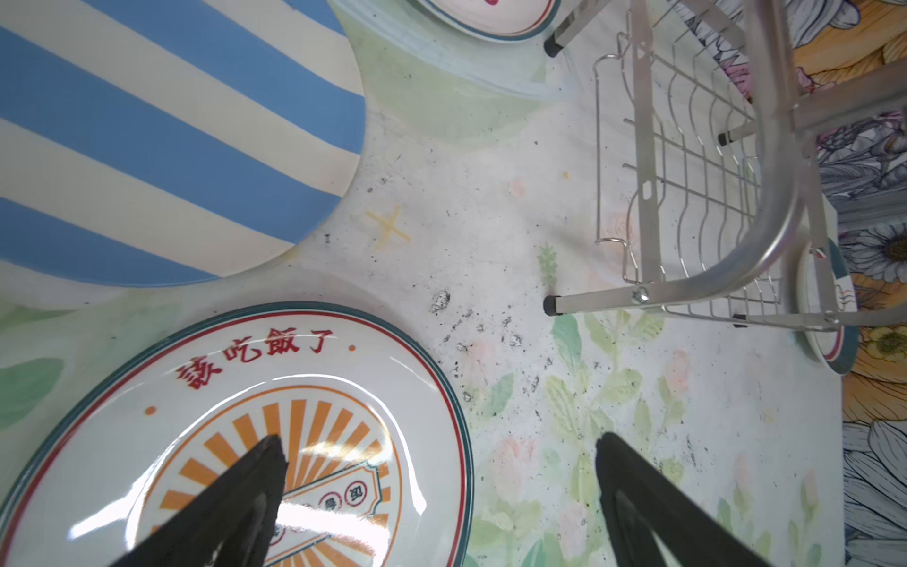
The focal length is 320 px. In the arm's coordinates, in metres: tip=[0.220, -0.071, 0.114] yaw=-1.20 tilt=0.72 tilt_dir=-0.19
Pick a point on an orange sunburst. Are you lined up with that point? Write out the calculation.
Orange sunburst: at (297, 427)
Where the gripper would land if lowered vertically: (370, 386)
Error right in the picture ≈ -0.039 m
Error up in the picture ≈ -0.018 m
Picture right, in the arm's axes = (cos(yaw), sin(yaw)) = (cos(-1.20), sin(-1.20)) = (0.362, -0.932)
Picture up, in the arm's axes = (-sin(yaw), cos(yaw)) = (0.932, 0.362)
Move = error right × picture right + error up × picture up = -0.039 × (0.362, -0.932) + (-0.018) × (0.932, 0.362) = (-0.031, 0.030) m
Goal = tip + move = (0.220, -0.071) + (-0.031, 0.030) = (0.189, -0.041) m
Distance to move = √((-0.031)² + 0.030²) = 0.043 m
Lined up (within 0.02 m)? 0.043 ≥ 0.02, so no
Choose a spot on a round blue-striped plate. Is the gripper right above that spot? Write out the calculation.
Round blue-striped plate: at (147, 137)
Where the gripper would land if lowered vertically: (370, 386)
Error right in the picture ≈ -0.113 m
Error up in the picture ≈ 0.121 m
Picture right, in the arm's axes = (cos(yaw), sin(yaw)) = (cos(-1.20), sin(-1.20)) = (0.362, -0.932)
Picture up, in the arm's axes = (-sin(yaw), cos(yaw)) = (0.932, 0.362)
Move = error right × picture right + error up × picture up = -0.113 × (0.362, -0.932) + 0.121 × (0.932, 0.362) = (0.072, 0.149) m
Goal = tip + move = (0.220, -0.071) + (0.072, 0.149) = (0.292, 0.078) m
Distance to move = √(0.072² + 0.149²) = 0.165 m
Lined up (within 0.02 m)? 0.165 ≥ 0.02, so no
